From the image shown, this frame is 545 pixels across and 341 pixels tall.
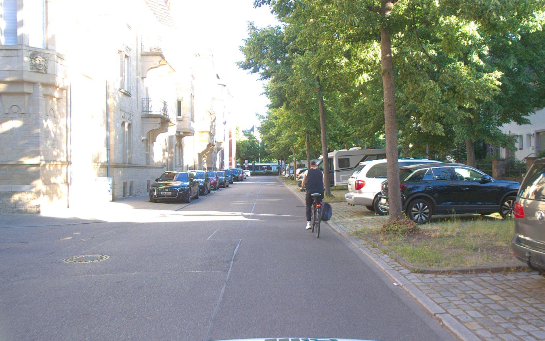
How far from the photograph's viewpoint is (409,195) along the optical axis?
12.3m

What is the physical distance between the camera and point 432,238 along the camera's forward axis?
29.8 ft

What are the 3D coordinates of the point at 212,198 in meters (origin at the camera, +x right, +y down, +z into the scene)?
(-3.49, 1.58, 24.90)

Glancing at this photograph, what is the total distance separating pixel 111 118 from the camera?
872 inches

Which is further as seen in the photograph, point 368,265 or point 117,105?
point 117,105

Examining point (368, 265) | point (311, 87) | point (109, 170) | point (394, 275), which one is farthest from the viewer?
point (109, 170)

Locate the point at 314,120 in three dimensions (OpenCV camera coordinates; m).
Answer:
(2.96, -3.49, 35.87)

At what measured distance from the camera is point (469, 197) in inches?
486

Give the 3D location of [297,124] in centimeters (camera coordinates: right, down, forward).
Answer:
(153, -299, 3362)

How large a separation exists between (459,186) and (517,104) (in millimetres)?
9090

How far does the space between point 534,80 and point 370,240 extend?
12.8 meters

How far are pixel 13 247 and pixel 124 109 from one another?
577 inches

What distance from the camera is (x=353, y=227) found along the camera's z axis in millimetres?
11738

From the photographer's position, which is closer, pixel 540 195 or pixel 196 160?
pixel 540 195

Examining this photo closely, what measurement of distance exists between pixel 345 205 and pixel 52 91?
11653 millimetres

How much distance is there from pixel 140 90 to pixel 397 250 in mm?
22176

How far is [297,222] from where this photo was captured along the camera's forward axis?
43.7ft

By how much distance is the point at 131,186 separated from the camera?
81.5ft

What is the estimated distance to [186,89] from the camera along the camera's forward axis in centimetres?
3707

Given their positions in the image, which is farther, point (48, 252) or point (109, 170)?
point (109, 170)

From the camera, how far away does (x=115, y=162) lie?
2207 cm

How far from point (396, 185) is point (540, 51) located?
9039 mm

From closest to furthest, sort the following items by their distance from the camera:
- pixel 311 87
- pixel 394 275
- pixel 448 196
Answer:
pixel 394 275
pixel 448 196
pixel 311 87
